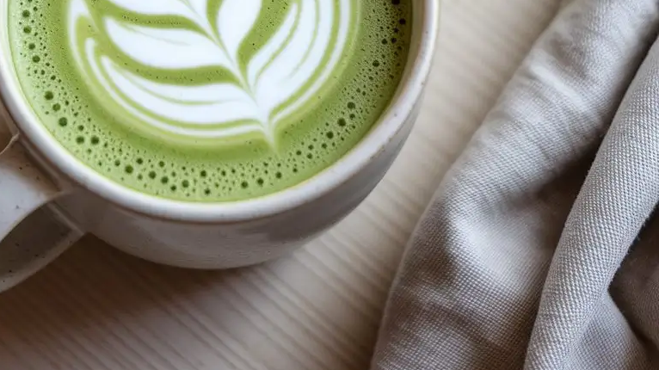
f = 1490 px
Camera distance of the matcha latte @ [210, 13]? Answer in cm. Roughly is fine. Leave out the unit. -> 31
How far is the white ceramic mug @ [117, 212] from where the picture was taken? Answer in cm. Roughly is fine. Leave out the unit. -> 29
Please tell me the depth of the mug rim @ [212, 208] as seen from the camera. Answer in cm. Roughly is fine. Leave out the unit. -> 28
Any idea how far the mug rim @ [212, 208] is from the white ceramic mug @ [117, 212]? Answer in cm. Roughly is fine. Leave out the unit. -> 2
